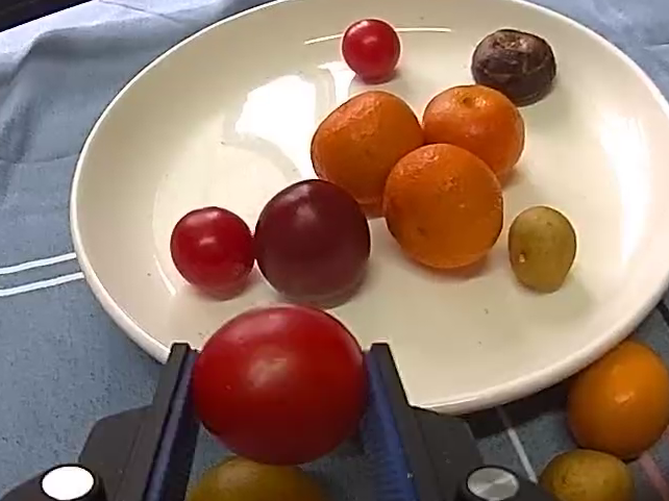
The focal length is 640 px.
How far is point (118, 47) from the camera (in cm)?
41.1
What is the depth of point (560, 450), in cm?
17.9
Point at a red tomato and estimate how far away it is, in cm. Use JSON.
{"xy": [277, 399], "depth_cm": 10.2}
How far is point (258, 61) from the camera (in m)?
0.333
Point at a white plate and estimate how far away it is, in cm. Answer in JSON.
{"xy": [650, 103], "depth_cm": 24.2}
